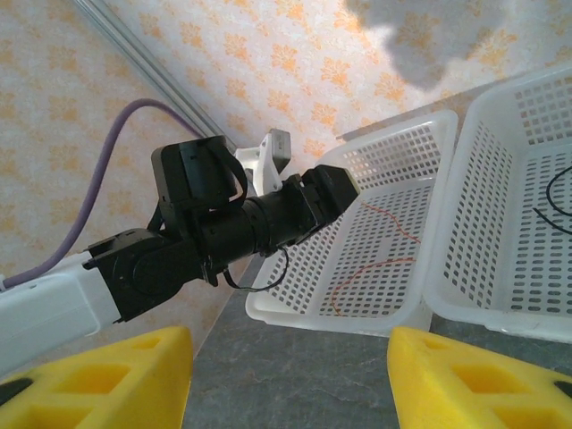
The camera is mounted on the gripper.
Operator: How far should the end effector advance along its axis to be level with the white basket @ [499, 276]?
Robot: Close to 25.0 cm.
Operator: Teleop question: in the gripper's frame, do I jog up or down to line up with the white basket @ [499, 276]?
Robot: Move down.
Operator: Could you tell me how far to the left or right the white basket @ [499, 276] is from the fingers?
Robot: Roughly 23.5 cm right.
